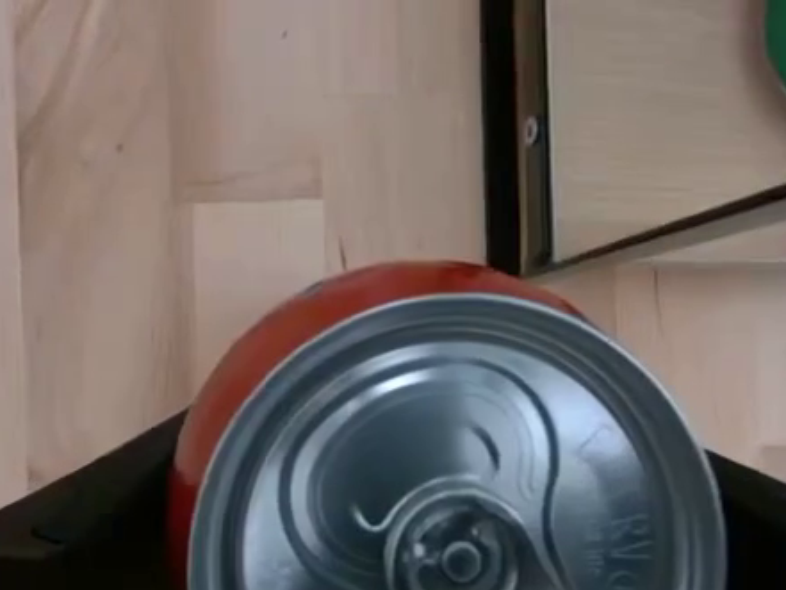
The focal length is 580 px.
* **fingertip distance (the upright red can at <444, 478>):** 43 millimetres
